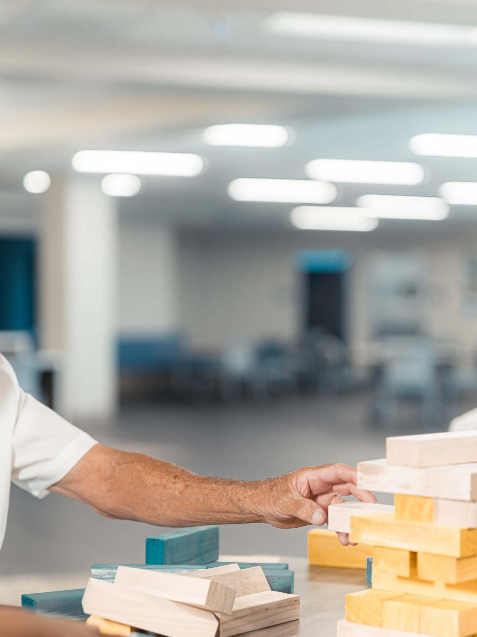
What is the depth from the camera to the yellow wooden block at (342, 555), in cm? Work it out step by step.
Edge pixels: (307, 546), (373, 551)
True size parallel to the image plane ≈ 12.5 cm
Size in pixels = √((373 − 307)² + (551 − 546)²) = 66 px
Focal length ≈ 930 px
Distance from the camera = focal length × true size ÷ size in pixels = 930 × 12.5 ÷ 66 = 176.1 cm
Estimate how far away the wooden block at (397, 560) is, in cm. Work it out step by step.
Edge pixels: (373, 558), (417, 564)
True size parallel to the image plane ≈ 5.7 cm
Size in pixels = √((417 − 373)² + (564 − 558)²) = 44 px
Distance from the camera = focal length × true size ÷ size in pixels = 930 × 5.7 ÷ 44 = 120.5 cm
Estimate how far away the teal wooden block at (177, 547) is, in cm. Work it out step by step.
Edge pixels: (145, 545), (219, 545)
True size parallel to the image plane ≈ 12.8 cm
Size in pixels = 219 − 145 = 74 px
Distance from the camera = focal length × true size ÷ size in pixels = 930 × 12.8 ÷ 74 = 160.9 cm
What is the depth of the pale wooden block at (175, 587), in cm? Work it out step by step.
Edge pixels: (117, 570), (234, 602)
True size parallel to the image plane ≈ 16.4 cm
Size in pixels = √((234 − 117)² + (602 − 570)²) = 121 px
Distance from the camera = focal length × true size ÷ size in pixels = 930 × 16.4 ÷ 121 = 126.0 cm
